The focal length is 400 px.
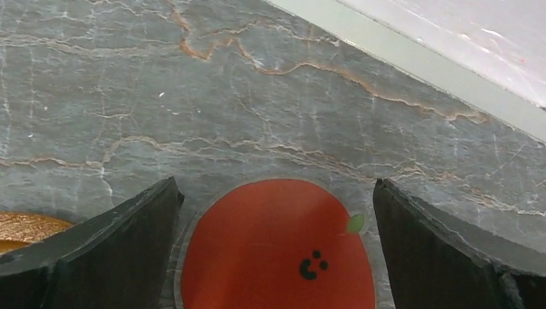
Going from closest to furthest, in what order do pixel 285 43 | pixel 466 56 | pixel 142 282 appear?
pixel 142 282
pixel 285 43
pixel 466 56

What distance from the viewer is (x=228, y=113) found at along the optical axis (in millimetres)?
168

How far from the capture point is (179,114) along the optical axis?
6.43 inches

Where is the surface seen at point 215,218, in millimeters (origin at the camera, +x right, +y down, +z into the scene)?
(-23, 25, 158)

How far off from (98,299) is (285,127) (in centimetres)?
10.6

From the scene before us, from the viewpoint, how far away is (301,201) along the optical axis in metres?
0.167

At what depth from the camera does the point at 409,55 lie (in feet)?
0.651

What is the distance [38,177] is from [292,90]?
0.350ft

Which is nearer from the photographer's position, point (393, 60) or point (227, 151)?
point (227, 151)

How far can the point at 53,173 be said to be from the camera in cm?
14.8

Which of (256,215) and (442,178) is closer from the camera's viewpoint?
(256,215)

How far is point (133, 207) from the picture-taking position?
0.112m

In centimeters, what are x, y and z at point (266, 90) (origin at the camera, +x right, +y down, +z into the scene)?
(-0.3, -2.8, 17.4)

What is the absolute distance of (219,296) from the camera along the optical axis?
15.2 centimetres

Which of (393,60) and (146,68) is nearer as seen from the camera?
(146,68)

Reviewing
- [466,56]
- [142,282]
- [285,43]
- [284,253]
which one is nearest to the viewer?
[142,282]

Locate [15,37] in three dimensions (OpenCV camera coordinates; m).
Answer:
(-0.102, -0.046, 0.155)

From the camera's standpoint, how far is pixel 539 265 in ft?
0.223

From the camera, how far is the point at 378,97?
0.186 meters

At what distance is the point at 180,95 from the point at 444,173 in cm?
12.6

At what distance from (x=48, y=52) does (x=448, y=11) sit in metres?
0.180

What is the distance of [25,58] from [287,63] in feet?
0.351

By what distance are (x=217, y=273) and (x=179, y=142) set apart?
0.054 metres
